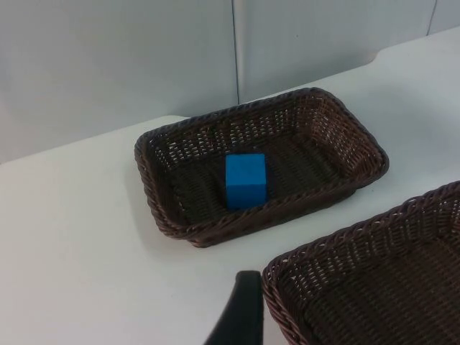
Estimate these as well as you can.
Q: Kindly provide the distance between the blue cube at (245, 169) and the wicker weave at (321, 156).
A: approx 5.5in
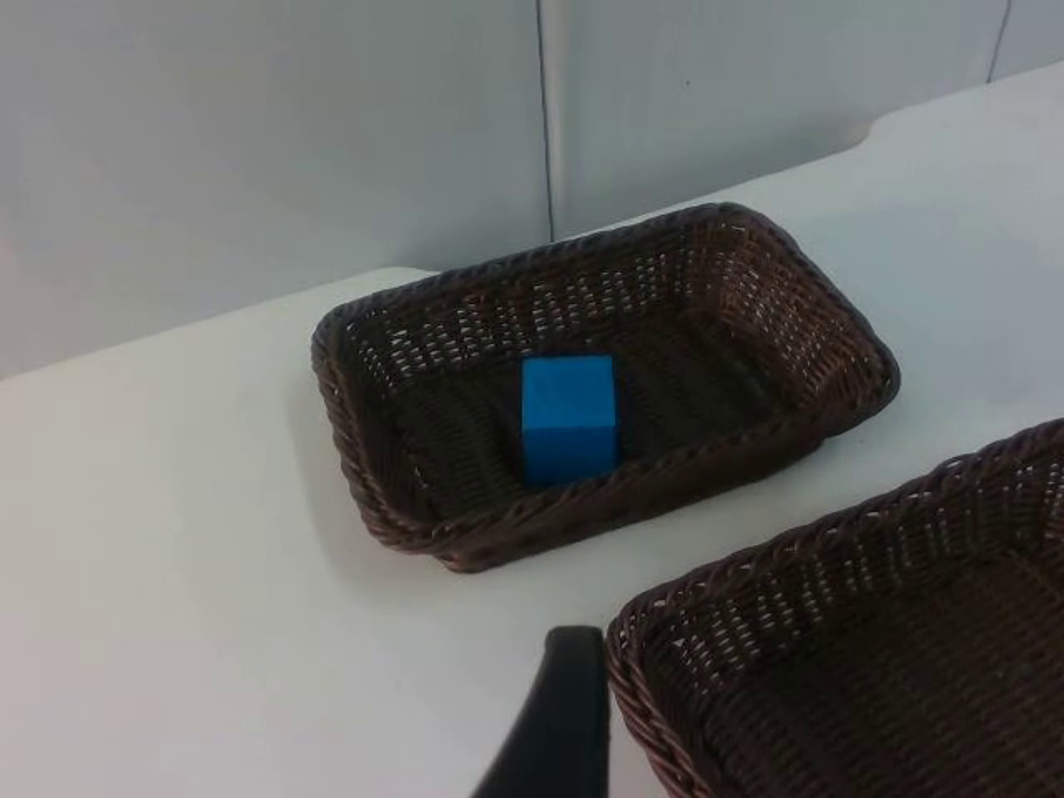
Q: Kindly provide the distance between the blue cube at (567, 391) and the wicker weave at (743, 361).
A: approx 5.5in
